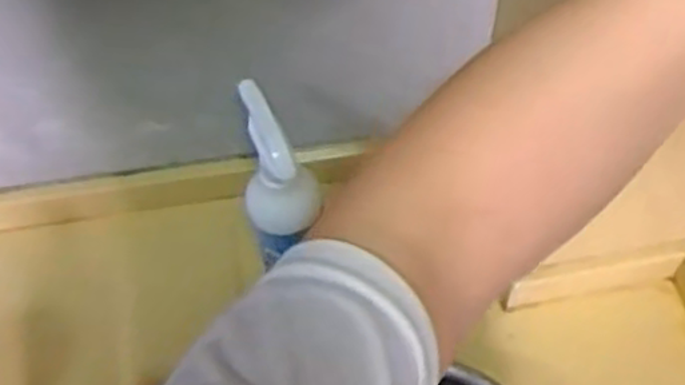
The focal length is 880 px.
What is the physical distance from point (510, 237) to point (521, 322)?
0.555 m

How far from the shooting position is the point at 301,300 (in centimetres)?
29.6

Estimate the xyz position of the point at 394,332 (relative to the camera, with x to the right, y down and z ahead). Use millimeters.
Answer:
(18, 47, 298)

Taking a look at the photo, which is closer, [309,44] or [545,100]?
[545,100]

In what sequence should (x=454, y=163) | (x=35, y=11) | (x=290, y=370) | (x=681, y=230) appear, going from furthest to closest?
(x=681, y=230)
(x=35, y=11)
(x=454, y=163)
(x=290, y=370)

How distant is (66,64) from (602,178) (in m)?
0.619

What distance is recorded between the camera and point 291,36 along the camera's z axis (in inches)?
33.63

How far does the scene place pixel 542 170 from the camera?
311mm

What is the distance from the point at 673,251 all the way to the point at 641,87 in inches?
23.56

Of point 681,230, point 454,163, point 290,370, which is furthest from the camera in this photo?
point 681,230

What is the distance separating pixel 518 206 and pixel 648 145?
54 mm

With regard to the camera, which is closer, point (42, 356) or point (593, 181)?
point (593, 181)

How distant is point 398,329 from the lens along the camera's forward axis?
29.9cm

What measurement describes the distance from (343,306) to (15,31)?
0.584m

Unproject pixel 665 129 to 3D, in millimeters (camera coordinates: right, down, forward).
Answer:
(118, -23, 317)

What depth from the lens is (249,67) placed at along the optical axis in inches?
34.13

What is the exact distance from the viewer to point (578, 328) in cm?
85.3

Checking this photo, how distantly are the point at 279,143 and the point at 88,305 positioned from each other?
0.310 m

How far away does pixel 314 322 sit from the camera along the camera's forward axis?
11.48 inches

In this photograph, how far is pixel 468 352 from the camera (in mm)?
844

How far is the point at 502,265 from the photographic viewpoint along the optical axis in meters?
0.329

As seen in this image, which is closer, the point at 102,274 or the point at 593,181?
the point at 593,181

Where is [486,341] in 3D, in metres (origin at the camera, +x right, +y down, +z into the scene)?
(0.139, 0.143, 0.847)
